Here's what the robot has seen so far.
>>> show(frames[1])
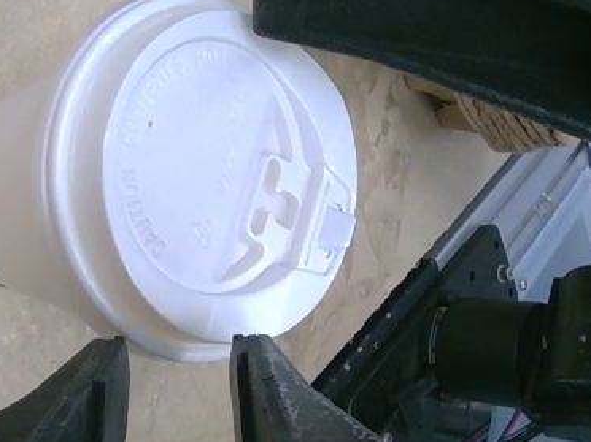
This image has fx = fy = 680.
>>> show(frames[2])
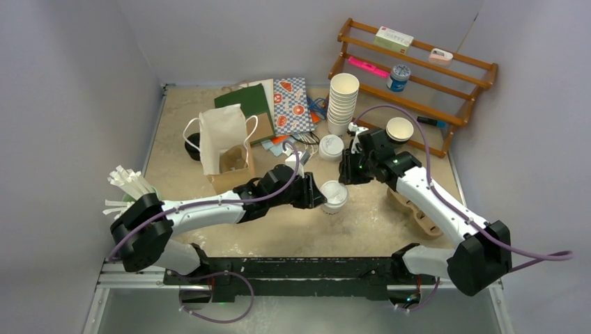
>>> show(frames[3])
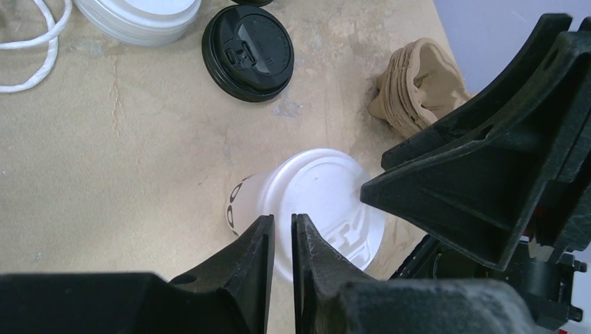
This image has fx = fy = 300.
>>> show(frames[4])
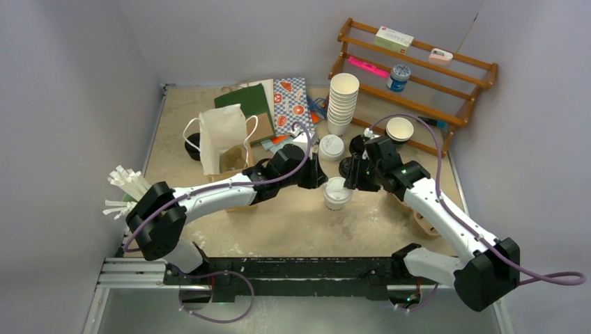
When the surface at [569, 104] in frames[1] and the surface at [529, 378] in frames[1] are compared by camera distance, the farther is the surface at [529, 378] in frames[1].
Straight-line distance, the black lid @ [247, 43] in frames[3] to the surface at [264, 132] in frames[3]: 84 mm.
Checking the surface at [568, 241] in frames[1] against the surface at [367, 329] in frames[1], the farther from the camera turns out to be the surface at [568, 241] in frames[1].
